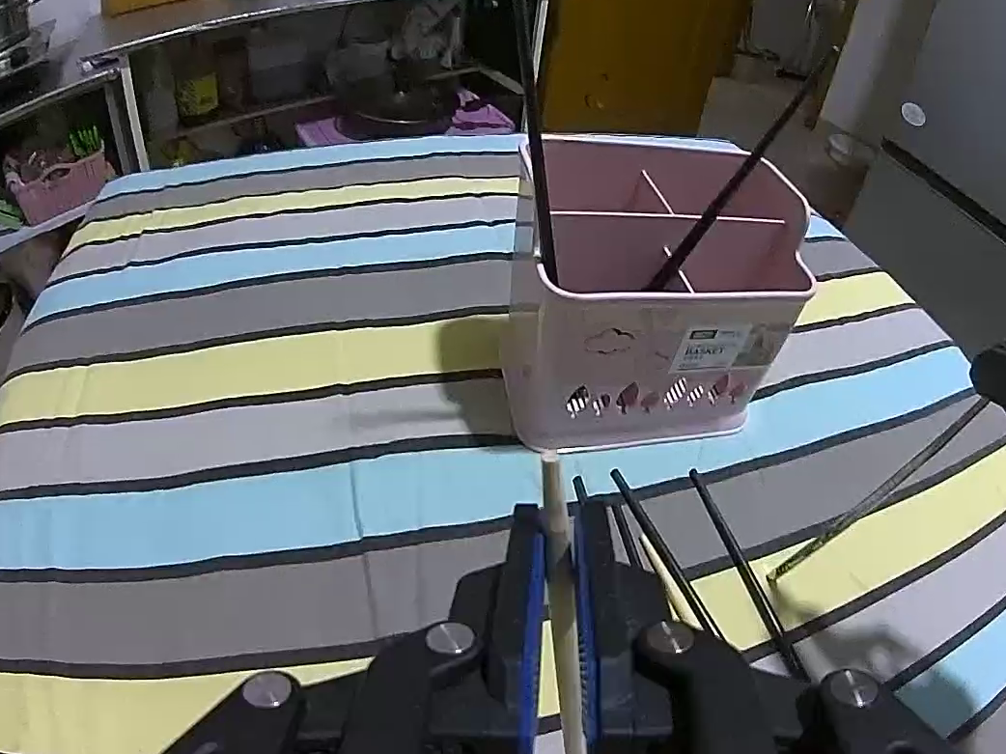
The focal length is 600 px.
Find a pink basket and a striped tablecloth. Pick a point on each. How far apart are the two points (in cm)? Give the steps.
Pink basket: pixel (661, 361), depth ≈ 29.5 cm
Striped tablecloth: pixel (256, 400), depth ≈ 31.3 cm
Offset in the image plane ≈ 22.7 cm
Depth offset = 31.3 − 29.5 = 1.8 cm
Straight-line distance = √(offset in the image plane² + depth offset²) = √(22.7² + 1.8²) = 22.8 cm
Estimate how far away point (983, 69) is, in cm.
84.4
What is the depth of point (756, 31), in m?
3.171
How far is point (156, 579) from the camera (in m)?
0.230
